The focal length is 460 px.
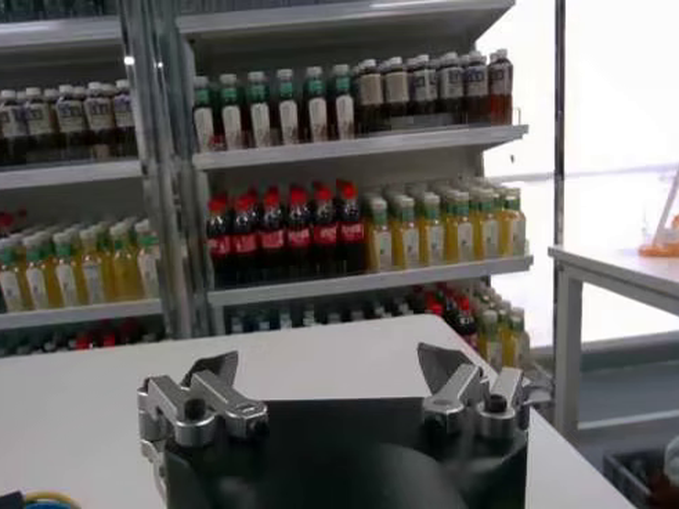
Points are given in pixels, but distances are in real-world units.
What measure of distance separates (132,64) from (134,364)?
0.708m

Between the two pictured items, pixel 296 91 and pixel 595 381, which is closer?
pixel 296 91

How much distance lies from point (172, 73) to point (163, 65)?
3.4cm

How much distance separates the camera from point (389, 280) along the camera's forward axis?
122.4 centimetres

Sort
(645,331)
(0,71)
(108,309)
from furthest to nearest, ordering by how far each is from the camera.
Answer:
(645,331) → (0,71) → (108,309)

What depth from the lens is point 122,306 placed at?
115.2cm

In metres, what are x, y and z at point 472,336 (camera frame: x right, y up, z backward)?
(0.363, -0.226, -1.272)

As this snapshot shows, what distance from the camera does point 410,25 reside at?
1306mm

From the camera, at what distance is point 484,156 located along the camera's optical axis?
1.566 m

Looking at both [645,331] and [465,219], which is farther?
[645,331]

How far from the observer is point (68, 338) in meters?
1.347

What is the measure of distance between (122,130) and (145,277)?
1.257 feet

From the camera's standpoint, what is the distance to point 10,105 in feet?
3.639

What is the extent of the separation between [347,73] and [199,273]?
0.642 m

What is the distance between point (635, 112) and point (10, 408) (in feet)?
7.062

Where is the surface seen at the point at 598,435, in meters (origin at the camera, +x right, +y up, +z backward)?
(0.653, -0.457, -1.177)

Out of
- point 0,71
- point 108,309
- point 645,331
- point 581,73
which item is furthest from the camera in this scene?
point 645,331

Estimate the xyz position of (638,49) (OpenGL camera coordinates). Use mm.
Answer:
(1128, 776, -1783)

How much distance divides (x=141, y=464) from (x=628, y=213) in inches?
80.90

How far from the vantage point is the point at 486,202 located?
49.08 inches

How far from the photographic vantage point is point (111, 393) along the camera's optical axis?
0.528 meters

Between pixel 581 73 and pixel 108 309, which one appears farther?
pixel 581 73

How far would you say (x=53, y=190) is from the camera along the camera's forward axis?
1.405m
